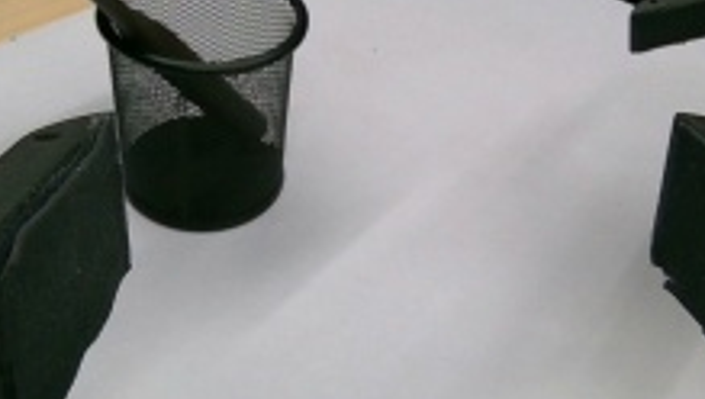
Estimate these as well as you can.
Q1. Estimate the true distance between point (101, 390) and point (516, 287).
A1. 19 centimetres.

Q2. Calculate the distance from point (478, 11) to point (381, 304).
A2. 30 centimetres.

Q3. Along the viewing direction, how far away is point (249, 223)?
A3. 35 centimetres.

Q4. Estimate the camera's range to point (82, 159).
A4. 9 centimetres.

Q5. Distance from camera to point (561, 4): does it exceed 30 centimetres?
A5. Yes.

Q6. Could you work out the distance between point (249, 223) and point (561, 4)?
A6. 35 centimetres.

